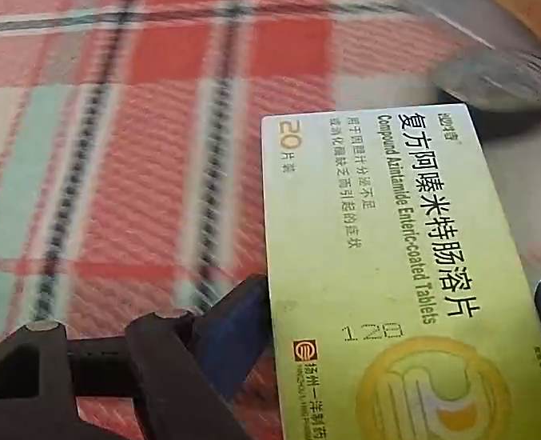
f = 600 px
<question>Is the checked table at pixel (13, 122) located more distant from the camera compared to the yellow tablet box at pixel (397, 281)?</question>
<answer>Yes.</answer>
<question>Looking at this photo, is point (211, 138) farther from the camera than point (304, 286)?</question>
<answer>Yes.</answer>
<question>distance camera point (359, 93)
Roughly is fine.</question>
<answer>21 centimetres.</answer>
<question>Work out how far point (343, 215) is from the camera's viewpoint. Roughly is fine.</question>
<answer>14 centimetres.</answer>
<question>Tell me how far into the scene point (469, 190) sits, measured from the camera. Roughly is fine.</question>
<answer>14 centimetres.</answer>
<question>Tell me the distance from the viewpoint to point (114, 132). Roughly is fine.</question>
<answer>21 centimetres.</answer>
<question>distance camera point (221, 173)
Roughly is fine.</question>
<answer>20 centimetres.</answer>
